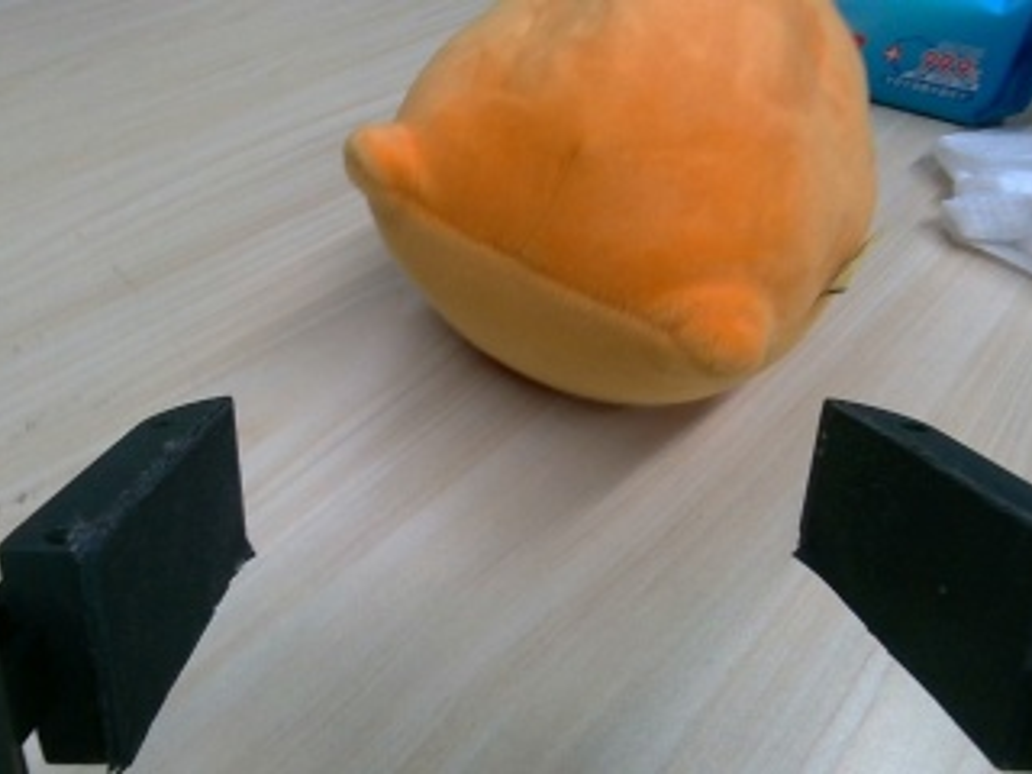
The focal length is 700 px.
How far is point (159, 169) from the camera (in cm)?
28.9
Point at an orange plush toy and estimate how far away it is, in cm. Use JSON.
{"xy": [614, 172], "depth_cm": 14.6}
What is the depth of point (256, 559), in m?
0.178
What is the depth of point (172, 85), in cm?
33.4
